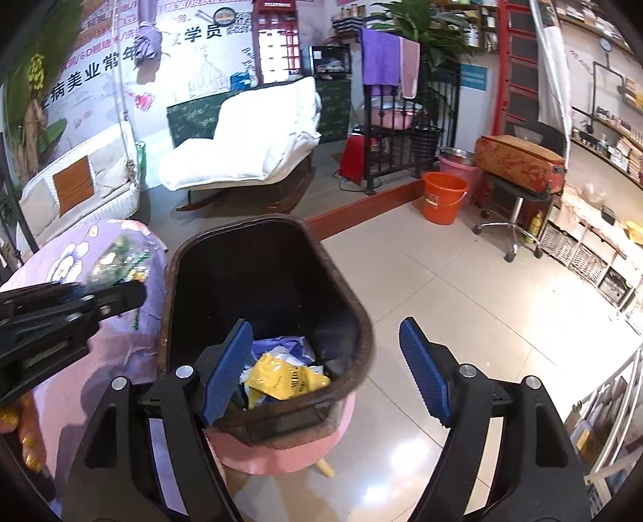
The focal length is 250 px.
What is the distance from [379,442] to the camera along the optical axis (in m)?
0.572

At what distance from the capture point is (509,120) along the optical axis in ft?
3.585

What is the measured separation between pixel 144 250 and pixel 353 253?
1.020m

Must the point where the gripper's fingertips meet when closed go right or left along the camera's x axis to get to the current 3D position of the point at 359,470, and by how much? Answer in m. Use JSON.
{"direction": "right", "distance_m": 0.092}

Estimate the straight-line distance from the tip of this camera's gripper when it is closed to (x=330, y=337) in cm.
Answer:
23.5

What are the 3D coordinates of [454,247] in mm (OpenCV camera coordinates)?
(705, -68, 1233)

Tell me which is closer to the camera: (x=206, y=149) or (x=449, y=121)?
(x=206, y=149)

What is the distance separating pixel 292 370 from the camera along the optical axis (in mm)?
347

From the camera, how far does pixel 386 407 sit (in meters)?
0.660

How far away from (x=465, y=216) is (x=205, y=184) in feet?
5.254

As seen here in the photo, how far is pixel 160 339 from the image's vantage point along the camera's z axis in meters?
0.200

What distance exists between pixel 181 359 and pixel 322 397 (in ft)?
0.533

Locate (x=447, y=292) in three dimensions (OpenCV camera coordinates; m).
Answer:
(0.538, 0.142, 1.004)

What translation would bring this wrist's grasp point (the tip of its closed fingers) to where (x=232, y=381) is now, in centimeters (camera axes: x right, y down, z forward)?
(-3.8, 1.1, -4.5)

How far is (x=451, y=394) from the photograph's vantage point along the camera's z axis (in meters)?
0.065

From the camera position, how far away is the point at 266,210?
131.4 centimetres

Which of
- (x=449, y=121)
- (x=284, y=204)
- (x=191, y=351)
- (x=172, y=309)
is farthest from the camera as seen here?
(x=449, y=121)

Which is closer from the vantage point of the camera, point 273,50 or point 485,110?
point 485,110

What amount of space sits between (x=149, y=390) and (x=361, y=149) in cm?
156.2

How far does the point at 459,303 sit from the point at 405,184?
91.1cm

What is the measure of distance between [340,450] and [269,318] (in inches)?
18.35

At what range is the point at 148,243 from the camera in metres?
0.335

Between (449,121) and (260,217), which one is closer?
(260,217)

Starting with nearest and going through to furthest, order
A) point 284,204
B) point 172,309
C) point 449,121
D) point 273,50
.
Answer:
point 172,309 < point 284,204 < point 449,121 < point 273,50

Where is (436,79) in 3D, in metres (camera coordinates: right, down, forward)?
(0.874, -1.432, 1.431)

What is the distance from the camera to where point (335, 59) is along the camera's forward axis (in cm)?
207.9

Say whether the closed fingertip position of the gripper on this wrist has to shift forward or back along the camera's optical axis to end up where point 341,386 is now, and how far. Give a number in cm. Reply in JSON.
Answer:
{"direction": "forward", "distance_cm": 4.6}
